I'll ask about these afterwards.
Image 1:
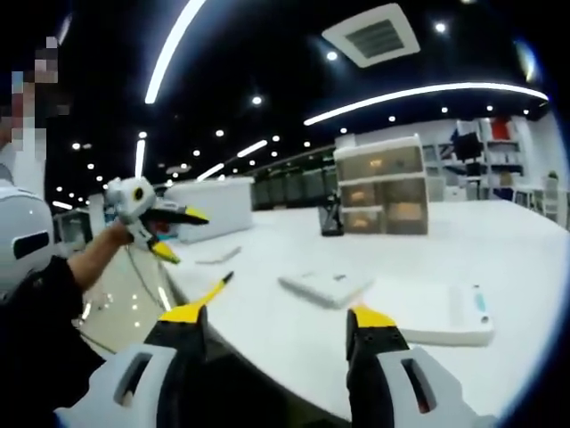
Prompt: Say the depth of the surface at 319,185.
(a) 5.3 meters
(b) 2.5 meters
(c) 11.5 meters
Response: a

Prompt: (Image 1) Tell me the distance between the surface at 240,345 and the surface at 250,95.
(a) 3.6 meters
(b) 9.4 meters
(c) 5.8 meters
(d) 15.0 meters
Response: a

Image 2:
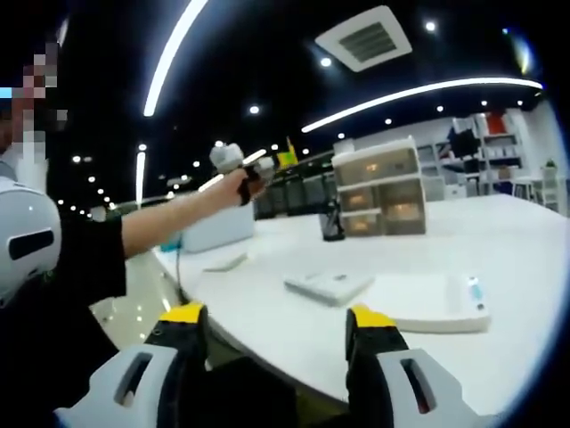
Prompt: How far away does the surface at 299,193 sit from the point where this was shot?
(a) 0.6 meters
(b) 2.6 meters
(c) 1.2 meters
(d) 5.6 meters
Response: d

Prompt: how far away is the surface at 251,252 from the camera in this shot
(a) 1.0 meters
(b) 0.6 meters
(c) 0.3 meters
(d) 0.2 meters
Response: b

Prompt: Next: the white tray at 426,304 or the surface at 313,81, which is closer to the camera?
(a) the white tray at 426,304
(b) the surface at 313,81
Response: a

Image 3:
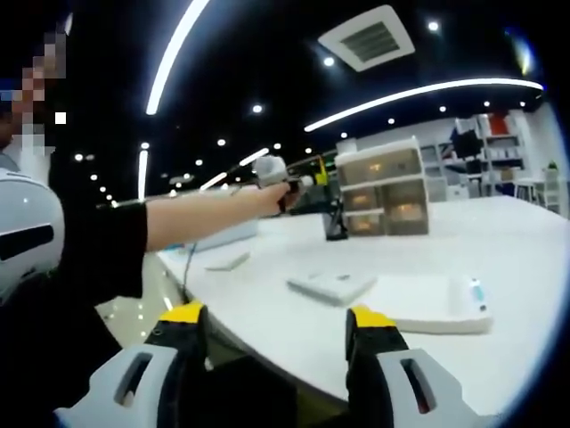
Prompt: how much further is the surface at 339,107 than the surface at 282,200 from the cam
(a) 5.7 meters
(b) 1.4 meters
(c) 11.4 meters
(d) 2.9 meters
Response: d

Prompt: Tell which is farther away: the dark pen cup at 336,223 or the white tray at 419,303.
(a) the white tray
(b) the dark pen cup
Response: b

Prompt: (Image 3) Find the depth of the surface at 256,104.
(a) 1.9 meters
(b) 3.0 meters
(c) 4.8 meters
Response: b

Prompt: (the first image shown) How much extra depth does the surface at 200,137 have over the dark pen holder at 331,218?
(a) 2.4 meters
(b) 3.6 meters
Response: b

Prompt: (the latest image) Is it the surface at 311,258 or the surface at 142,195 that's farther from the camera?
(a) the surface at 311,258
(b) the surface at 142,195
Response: b

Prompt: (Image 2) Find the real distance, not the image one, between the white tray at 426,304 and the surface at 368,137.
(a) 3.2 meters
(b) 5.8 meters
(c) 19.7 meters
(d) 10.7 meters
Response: b

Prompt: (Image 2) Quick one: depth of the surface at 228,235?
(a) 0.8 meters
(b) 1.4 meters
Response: a

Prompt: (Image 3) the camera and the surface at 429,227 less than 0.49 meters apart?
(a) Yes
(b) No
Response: a

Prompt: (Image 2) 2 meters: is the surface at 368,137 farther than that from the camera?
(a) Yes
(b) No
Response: a

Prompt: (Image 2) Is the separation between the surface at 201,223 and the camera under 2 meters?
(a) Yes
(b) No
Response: a

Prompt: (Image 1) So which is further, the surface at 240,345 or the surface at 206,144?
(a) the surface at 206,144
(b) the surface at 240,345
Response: a

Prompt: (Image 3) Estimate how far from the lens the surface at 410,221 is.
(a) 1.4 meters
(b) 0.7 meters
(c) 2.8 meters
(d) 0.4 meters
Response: d

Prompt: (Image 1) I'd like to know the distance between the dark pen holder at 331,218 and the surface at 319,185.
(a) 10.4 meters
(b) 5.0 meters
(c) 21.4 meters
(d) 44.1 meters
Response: b

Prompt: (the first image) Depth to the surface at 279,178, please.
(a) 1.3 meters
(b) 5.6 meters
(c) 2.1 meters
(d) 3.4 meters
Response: b

